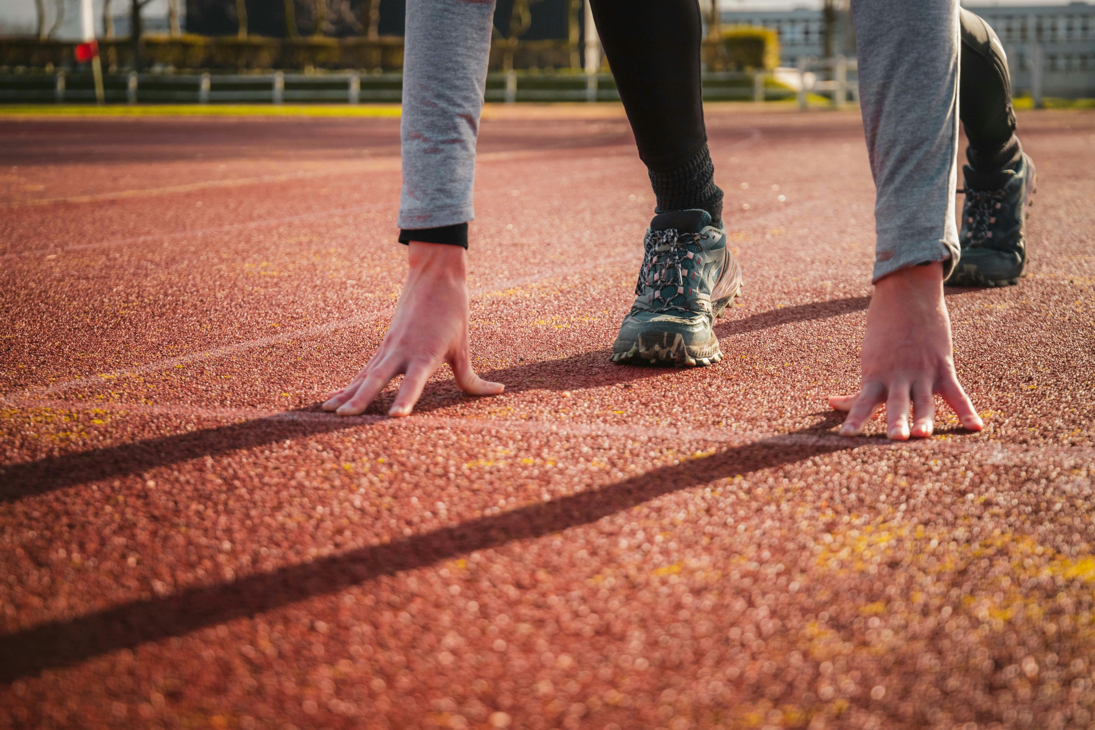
distance the grey and black sneaker @ (679,292) and the grey sleeve cuff @ (914,257)
[m]
0.32

What depth does the camera see the grey sleeve cuff @ (914,257) at in m?
1.24

the camera and the black ribbed sock @ (689,187) more than 4 m apart? (yes/no)
no

In this picture, how far from the camera is the grey and black sneaker @ (679,292) in m?
1.51

I want the depth gap: how far behind pixel (413,611) is pixel (882,61) in m?
0.25

How far is pixel (448,316) from where the picture was taken in m?
1.32

